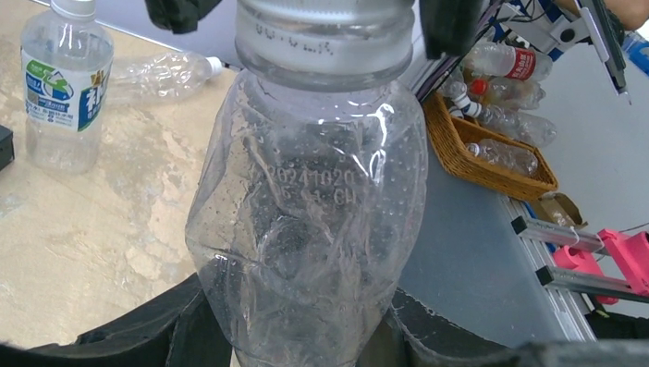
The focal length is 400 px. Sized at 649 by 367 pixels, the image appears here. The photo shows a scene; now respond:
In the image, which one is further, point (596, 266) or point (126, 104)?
point (596, 266)

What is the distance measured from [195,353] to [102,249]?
1.204 ft

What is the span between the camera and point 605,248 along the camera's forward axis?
0.912 meters

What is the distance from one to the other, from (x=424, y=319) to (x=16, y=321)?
0.378 meters

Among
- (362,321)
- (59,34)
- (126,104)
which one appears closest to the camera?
(362,321)

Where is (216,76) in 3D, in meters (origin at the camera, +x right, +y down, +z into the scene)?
(-0.181, -0.179, 0.668)

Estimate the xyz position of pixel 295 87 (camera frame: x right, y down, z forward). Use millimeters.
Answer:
(-6, -18, 75)

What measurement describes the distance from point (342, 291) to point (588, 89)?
3.247 meters

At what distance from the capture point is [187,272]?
0.425m

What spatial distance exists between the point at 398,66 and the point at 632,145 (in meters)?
2.986

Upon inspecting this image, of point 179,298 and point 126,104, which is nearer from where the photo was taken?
point 179,298

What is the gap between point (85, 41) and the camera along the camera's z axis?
33.8cm

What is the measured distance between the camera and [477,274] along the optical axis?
656mm

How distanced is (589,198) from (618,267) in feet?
6.506

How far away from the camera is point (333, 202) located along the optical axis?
0.258 feet

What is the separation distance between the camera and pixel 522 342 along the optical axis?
603 millimetres

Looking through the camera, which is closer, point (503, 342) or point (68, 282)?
point (68, 282)

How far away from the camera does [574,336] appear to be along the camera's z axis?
0.678 meters

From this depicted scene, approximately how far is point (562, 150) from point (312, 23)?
318.2 cm

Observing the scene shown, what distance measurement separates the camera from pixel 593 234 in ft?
3.011

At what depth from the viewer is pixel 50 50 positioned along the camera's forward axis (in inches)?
12.82

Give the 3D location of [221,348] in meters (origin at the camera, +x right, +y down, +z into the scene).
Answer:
(-0.029, 0.046, 0.109)

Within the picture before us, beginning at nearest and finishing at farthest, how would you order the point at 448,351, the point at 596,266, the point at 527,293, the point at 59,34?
the point at 448,351, the point at 59,34, the point at 527,293, the point at 596,266
